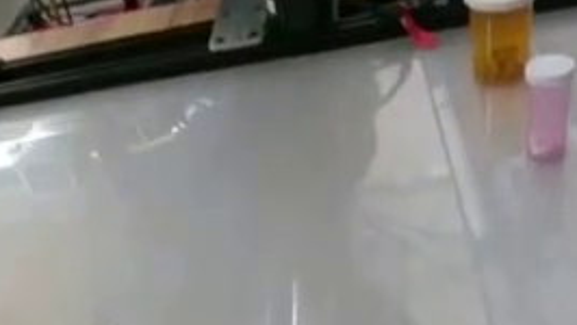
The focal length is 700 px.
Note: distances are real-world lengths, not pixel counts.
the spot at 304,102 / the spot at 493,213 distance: 8 inches
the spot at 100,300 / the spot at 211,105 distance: 9 inches
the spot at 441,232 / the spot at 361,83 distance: 8 inches
